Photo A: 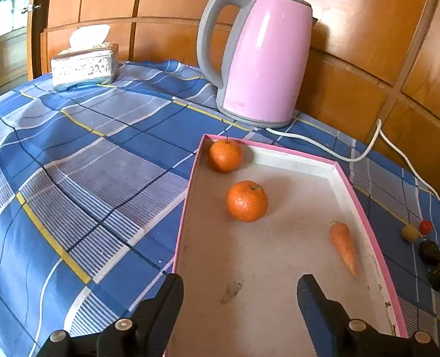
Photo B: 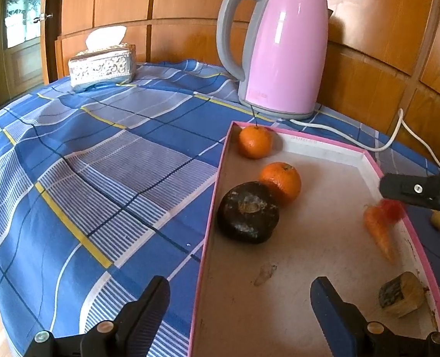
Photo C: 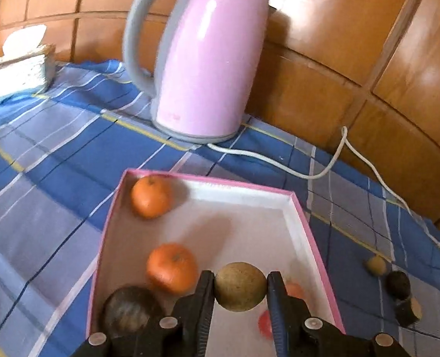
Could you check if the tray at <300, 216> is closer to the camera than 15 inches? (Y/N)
Y
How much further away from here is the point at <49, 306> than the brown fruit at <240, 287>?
1.2 inches
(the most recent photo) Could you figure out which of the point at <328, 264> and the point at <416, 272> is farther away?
the point at <416, 272>
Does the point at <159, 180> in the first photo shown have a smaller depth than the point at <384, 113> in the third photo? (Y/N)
Y
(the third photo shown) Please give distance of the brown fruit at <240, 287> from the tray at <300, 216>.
6.3 inches
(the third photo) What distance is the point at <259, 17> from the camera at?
10.1 inches
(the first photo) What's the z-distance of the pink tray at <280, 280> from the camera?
7.2 inches
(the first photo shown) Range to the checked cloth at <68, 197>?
8.6 inches
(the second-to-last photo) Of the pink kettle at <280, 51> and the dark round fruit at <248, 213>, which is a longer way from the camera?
the pink kettle
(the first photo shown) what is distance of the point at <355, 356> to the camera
1.8 inches
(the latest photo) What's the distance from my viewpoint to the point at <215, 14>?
9.3 inches
